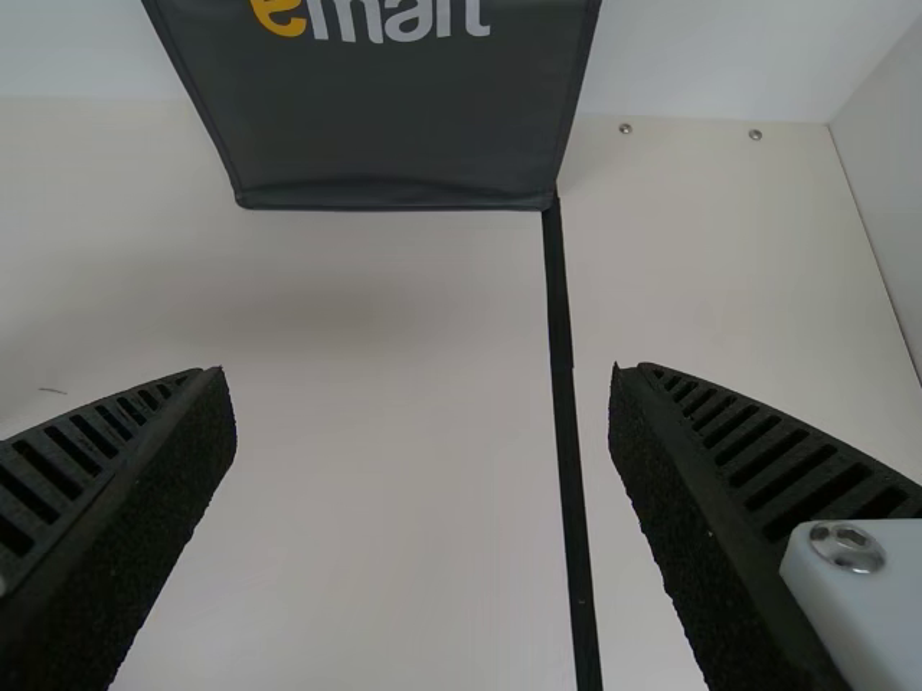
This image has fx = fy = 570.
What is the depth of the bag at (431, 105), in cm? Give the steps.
Actual size ≈ 29.0 cm
Edges: (195, 105), (575, 105)
Size in the image = 575 - 195 = 380 px
Depth = focal length * actual size / size in the image = 570 * 29.0 / 380 = 43.5 cm
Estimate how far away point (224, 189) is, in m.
0.533
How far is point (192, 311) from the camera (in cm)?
47.9
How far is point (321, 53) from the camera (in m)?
0.373
